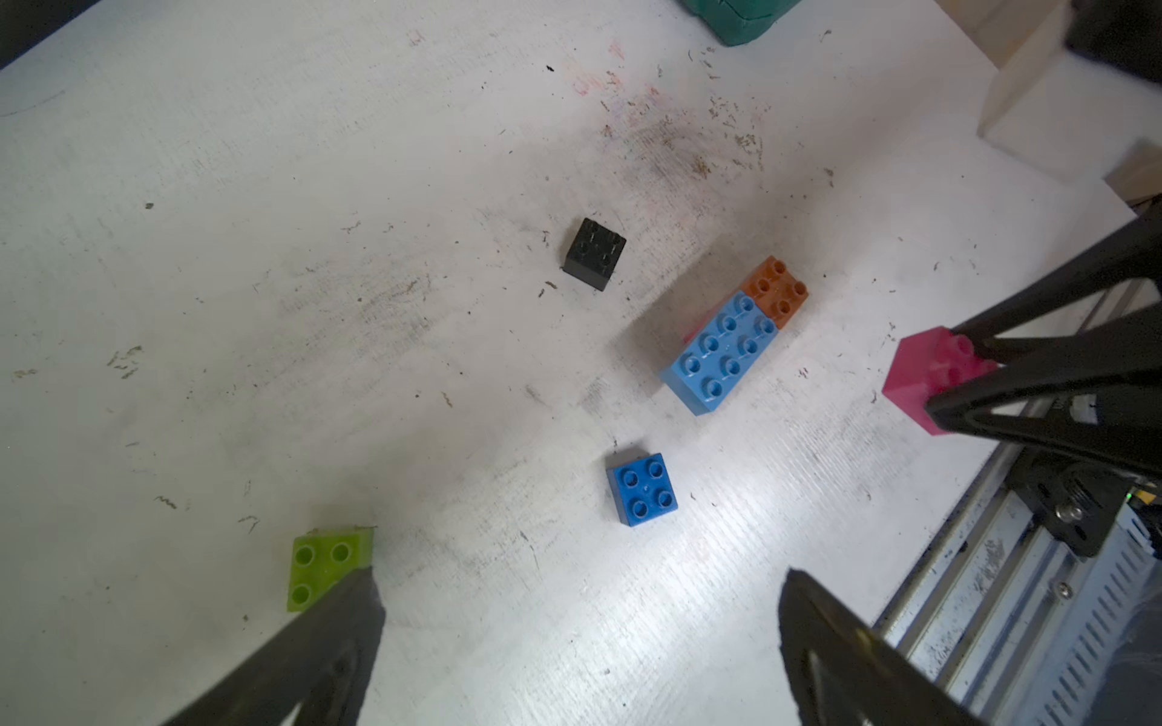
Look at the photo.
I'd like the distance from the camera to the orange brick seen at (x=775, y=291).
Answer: 0.234 m from the camera.
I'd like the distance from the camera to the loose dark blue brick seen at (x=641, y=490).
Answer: 0.233 m from the camera.
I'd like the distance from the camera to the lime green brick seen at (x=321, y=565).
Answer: 0.196 m from the camera.
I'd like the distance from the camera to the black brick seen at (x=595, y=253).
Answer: 0.261 m from the camera.
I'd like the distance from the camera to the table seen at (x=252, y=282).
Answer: 0.240 m from the camera.
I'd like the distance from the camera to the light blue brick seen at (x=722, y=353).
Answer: 0.217 m from the camera.
